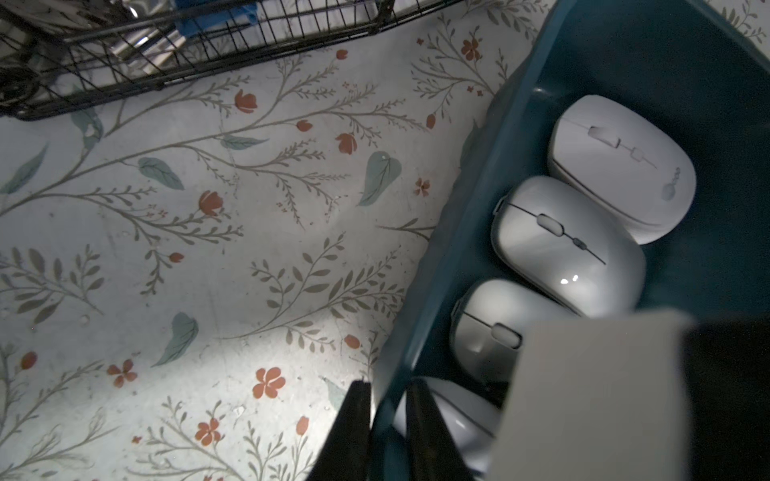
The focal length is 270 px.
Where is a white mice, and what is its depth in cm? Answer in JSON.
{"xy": [613, 156], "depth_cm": 14.6}
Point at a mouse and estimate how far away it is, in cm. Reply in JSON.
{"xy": [560, 239], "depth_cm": 13.3}
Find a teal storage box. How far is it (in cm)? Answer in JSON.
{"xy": [659, 55], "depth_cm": 13.5}
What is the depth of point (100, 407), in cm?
13.0
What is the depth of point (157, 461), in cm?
13.4
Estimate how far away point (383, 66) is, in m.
0.156
